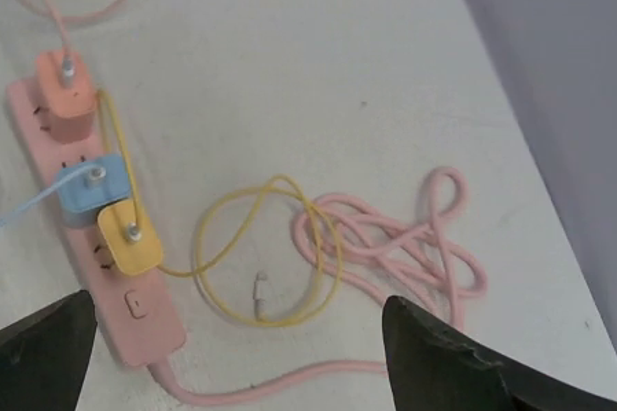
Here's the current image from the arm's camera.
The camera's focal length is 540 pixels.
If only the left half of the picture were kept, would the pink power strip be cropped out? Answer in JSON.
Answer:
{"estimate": "no"}
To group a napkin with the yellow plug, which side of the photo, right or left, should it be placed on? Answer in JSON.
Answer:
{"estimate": "left"}
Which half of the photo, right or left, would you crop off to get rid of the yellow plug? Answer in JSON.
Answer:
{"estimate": "left"}
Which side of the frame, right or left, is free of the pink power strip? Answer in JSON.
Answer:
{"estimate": "right"}
